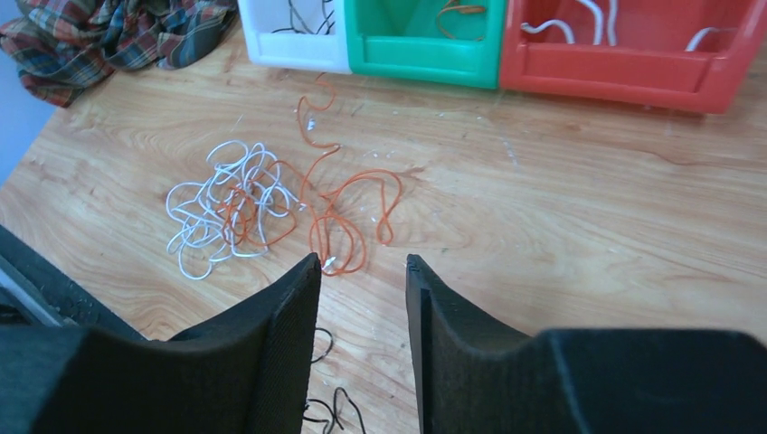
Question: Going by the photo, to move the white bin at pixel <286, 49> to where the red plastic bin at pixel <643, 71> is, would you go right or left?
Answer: Right

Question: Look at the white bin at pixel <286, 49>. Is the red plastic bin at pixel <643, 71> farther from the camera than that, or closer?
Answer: Closer

